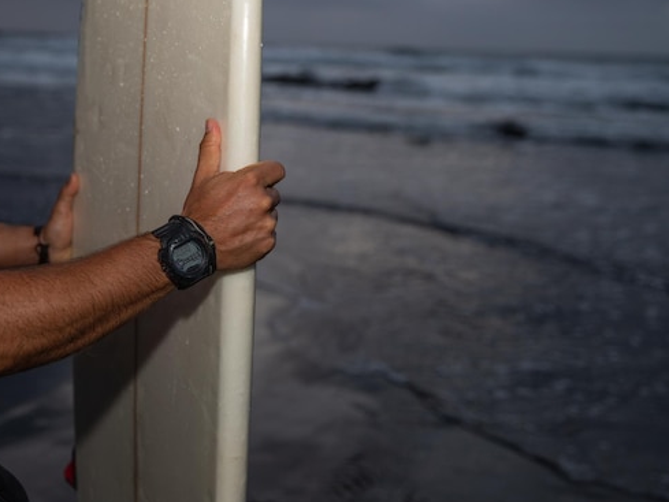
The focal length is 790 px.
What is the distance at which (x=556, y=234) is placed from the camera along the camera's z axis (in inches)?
280

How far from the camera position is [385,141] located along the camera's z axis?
44.7 feet

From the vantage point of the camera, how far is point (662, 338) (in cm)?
457

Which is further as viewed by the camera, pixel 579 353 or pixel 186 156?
pixel 579 353

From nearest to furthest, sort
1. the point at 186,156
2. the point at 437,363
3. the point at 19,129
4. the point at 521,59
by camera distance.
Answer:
the point at 186,156 → the point at 437,363 → the point at 19,129 → the point at 521,59

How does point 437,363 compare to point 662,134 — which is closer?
point 437,363

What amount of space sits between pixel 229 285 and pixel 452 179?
8.59m

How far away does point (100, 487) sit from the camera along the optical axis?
208 centimetres

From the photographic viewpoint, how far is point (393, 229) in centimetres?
706

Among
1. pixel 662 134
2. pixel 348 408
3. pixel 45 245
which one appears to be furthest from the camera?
pixel 662 134

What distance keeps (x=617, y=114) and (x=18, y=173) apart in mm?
15855

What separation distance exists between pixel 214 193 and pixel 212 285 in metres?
0.23

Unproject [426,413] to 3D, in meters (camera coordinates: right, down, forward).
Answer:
(0.40, 0.72, 3.50)

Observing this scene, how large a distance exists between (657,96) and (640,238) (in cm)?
1963

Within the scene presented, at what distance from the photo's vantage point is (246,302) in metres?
1.62

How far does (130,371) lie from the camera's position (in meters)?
1.97

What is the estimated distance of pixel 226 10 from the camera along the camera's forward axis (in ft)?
5.06

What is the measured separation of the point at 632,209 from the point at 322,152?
497 centimetres

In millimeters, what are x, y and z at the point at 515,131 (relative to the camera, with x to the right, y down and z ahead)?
(3658, -2411, 16144)

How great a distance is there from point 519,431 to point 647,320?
1.88m

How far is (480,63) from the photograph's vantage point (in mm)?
39114

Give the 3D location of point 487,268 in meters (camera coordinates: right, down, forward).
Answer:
(1.14, 0.13, 5.92)

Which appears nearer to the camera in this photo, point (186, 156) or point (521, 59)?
point (186, 156)
